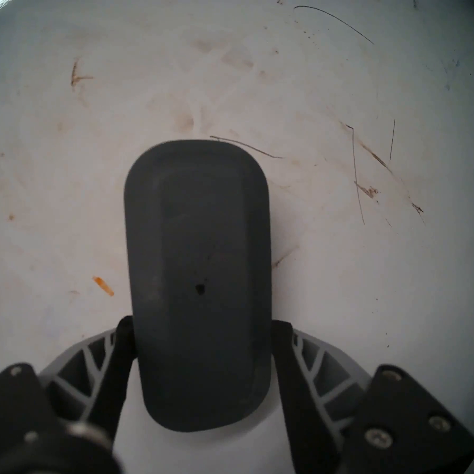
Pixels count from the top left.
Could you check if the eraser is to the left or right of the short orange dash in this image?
right
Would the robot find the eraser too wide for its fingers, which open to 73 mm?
no
